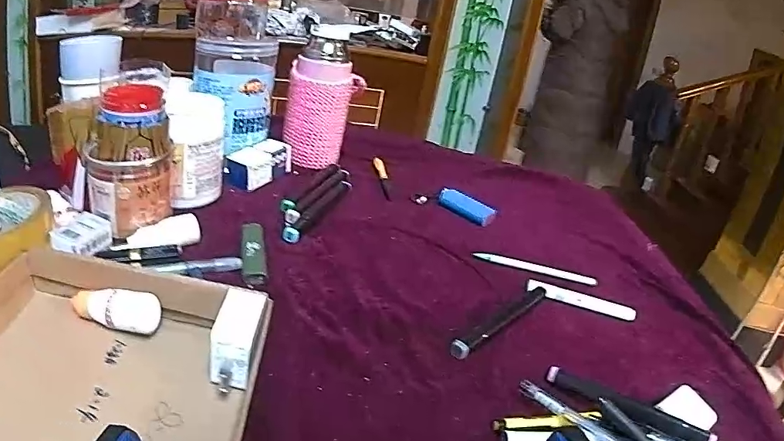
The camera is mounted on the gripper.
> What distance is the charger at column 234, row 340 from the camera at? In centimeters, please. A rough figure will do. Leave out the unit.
27
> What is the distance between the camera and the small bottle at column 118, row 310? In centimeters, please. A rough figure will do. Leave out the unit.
30
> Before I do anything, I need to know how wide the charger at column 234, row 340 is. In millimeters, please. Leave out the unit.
28
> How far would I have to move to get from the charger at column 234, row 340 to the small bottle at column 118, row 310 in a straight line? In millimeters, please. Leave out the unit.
96
